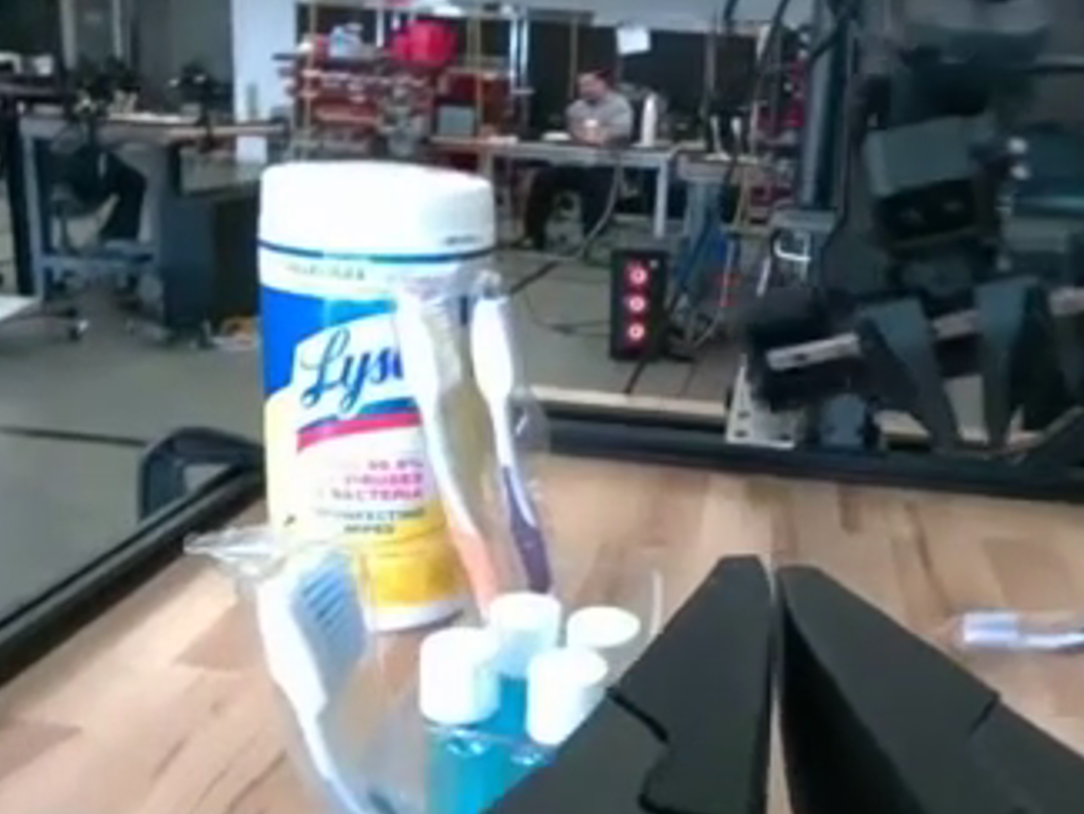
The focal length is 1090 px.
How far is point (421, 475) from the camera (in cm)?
51.3
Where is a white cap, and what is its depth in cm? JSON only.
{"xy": [458, 675], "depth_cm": 32.3}
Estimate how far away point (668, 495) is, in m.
0.74
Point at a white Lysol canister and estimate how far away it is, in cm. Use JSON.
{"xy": [371, 225], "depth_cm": 47.3}
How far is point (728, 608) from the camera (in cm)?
9.3
